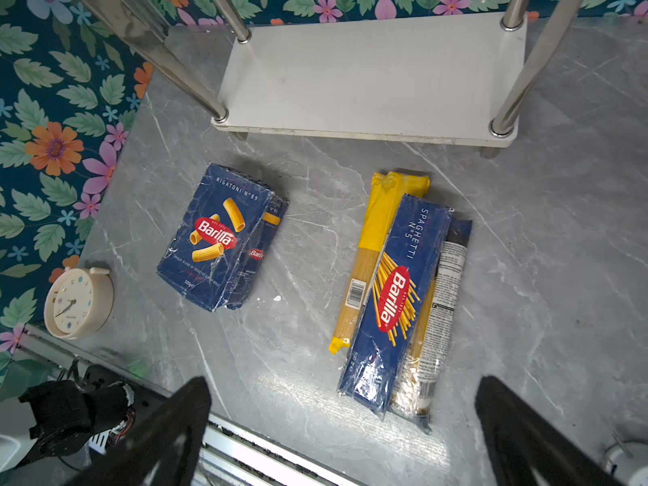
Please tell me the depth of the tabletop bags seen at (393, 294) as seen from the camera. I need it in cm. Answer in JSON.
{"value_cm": 35.1}
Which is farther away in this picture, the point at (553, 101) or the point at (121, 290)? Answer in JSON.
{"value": "point at (121, 290)"}
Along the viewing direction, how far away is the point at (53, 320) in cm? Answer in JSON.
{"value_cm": 57.7}
